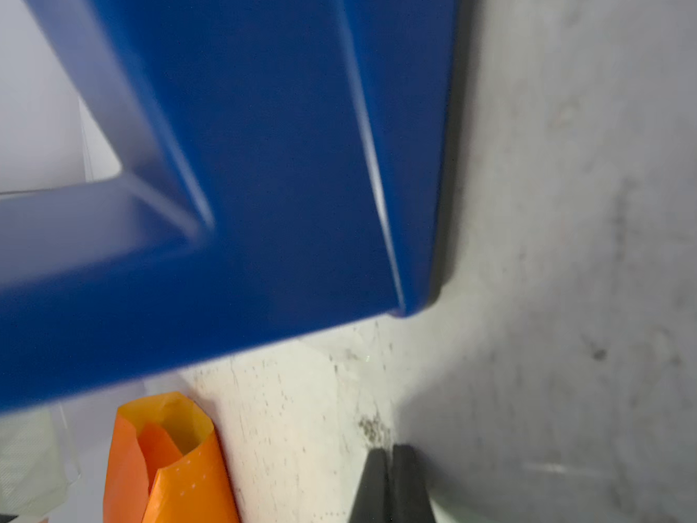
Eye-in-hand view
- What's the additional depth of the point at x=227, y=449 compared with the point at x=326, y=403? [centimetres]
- I'd say 13.0 cm.
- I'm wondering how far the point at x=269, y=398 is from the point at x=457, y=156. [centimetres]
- Somewhere around 14.0 cm.
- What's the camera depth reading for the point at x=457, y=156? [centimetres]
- It's about 6.2 cm away.
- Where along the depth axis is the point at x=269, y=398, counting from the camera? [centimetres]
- Looks like 16.6 cm.
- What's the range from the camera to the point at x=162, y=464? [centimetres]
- 26.8 cm, roughly.
